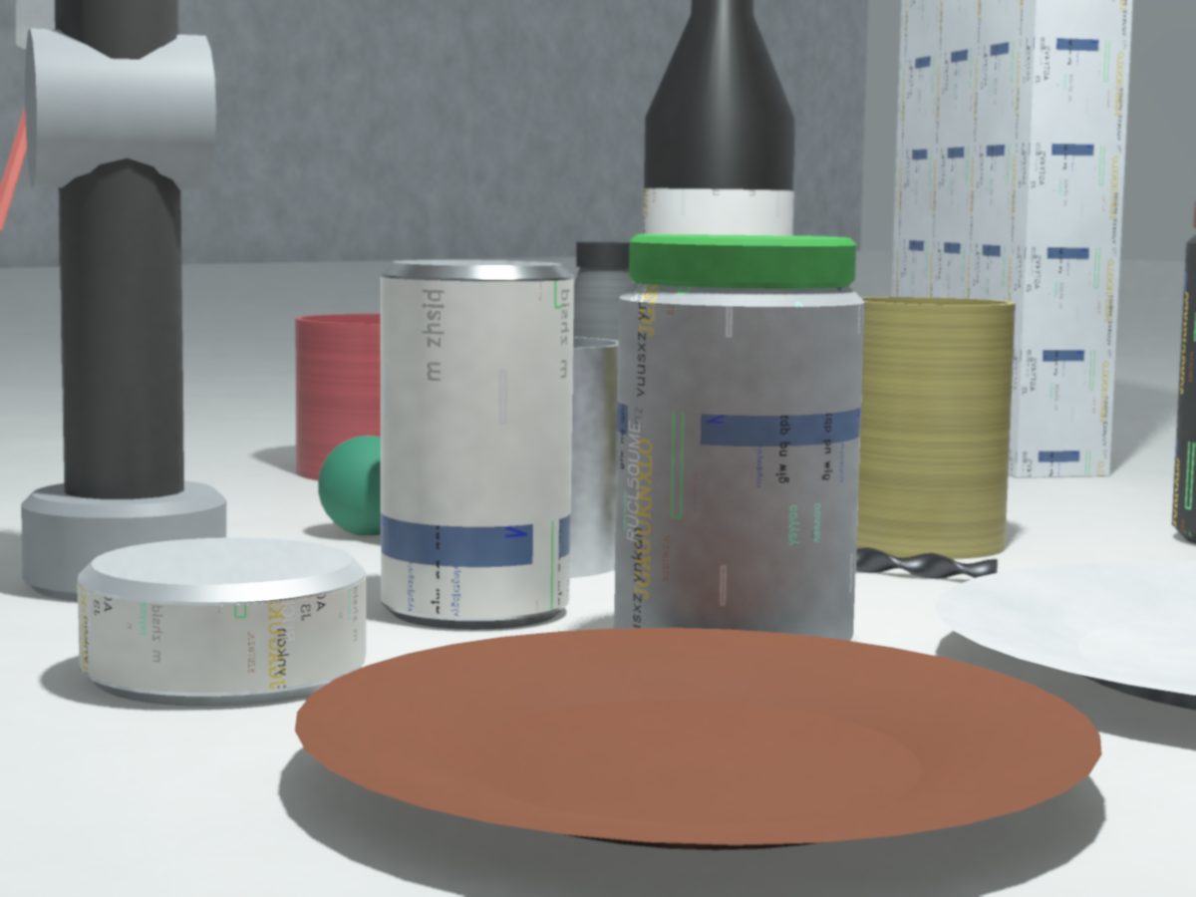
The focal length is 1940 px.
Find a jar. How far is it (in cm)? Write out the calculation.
Pixel: (739, 435)
Opposite edges: (731, 629), (744, 236)
Size in pixels = √((744 − 731)² + (629 − 236)²) = 393 px
Actual size ≈ 11.9 cm
Depth = focal length × actual size / size in pixels = 1940 × 11.9 / 393 = 58.7 cm
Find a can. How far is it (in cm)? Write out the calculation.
Pixel: (220, 620)
Opposite edges: (78, 622), (365, 622)
Size in pixels = 365 − 78 = 287 px
Actual size ≈ 8.3 cm
Depth = focal length × actual size / size in pixels = 1940 × 8.3 / 287 = 56.1 cm
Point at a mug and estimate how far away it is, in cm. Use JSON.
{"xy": [935, 426], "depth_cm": 78.8}
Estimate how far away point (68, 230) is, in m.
0.689
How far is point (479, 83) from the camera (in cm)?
466.7
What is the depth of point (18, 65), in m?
3.687
